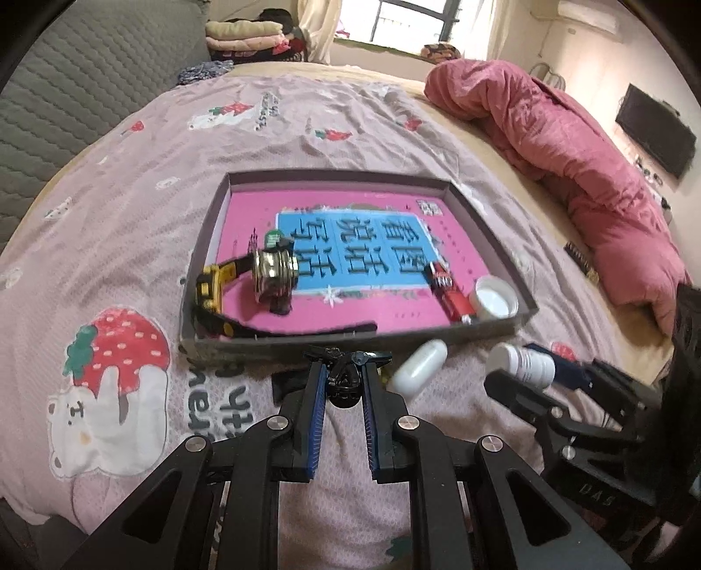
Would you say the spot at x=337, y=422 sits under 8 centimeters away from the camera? No.
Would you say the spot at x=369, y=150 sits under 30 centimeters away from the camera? No.
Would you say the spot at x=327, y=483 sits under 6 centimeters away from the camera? No.
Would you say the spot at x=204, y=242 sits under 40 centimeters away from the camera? Yes.
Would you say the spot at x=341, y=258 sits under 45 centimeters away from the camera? Yes.
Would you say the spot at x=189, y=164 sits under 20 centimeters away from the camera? No.
